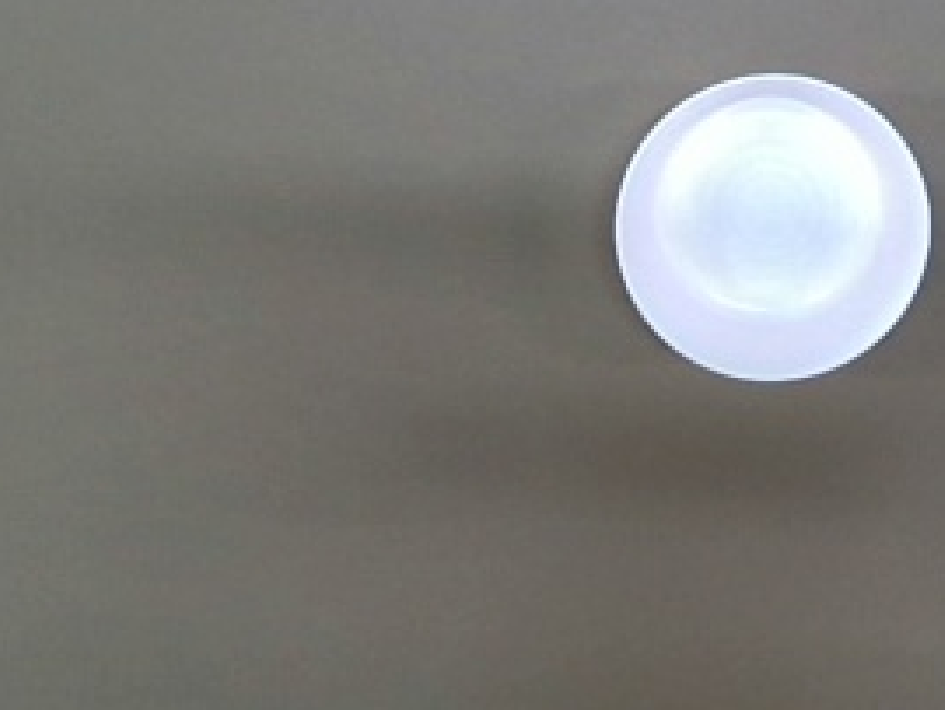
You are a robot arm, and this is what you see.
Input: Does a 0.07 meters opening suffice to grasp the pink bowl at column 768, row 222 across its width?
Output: No.
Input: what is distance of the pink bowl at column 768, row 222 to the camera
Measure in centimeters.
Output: 56 centimeters.
